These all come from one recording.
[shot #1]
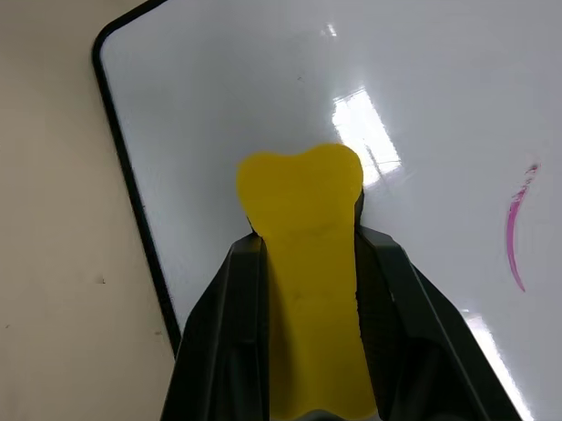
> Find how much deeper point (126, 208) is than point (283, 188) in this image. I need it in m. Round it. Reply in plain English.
Roughly 0.03 metres.
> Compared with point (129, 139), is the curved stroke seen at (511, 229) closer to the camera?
Yes.
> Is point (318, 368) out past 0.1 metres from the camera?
No.
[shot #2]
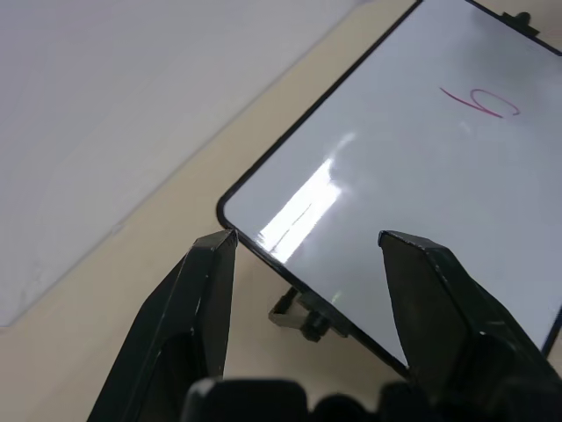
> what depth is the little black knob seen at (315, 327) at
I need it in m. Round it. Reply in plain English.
0.17 metres or so.
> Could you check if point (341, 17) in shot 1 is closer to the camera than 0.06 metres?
No.
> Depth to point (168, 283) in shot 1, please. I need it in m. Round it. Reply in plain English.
About 0.12 metres.
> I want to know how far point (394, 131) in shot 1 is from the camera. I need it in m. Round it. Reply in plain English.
It's about 0.11 metres away.
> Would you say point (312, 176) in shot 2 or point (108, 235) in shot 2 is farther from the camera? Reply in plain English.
The more distant is point (108, 235) in shot 2.
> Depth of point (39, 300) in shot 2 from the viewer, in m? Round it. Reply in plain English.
Depth: 0.35 metres.
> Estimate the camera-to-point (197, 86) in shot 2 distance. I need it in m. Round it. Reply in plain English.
The depth is 0.42 metres.
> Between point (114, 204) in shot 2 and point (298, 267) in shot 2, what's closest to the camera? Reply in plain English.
Point (298, 267) in shot 2, by the look of it.
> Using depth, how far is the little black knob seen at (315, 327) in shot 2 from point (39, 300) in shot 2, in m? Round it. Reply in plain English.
About 0.32 metres.
